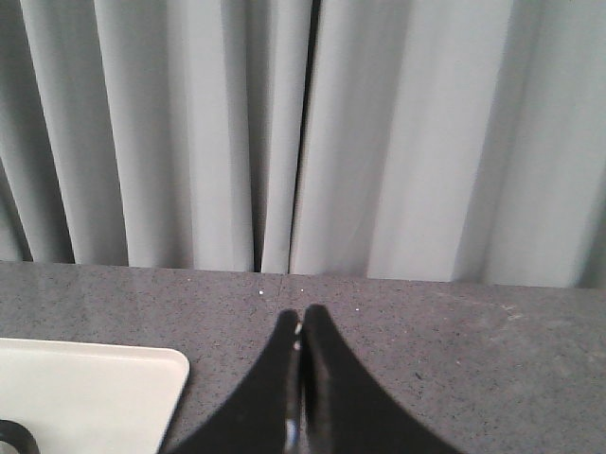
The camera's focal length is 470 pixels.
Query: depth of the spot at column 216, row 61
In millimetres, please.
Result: about 562 mm
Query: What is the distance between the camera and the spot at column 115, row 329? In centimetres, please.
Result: about 56.6 cm
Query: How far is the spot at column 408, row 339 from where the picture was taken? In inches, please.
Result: about 22.1 in
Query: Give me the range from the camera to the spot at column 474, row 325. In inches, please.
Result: about 23.2 in
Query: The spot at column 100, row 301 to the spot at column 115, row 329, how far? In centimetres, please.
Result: about 6.9 cm
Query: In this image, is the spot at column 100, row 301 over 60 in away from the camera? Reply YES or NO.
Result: NO
